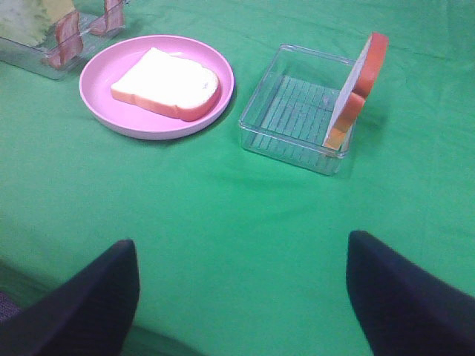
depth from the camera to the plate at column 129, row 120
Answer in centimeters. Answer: 48.7 cm
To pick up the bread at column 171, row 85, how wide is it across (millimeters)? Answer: 131 mm
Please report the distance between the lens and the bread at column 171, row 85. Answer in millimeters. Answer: 499 mm
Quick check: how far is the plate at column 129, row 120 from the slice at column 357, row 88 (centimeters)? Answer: 28.5 cm
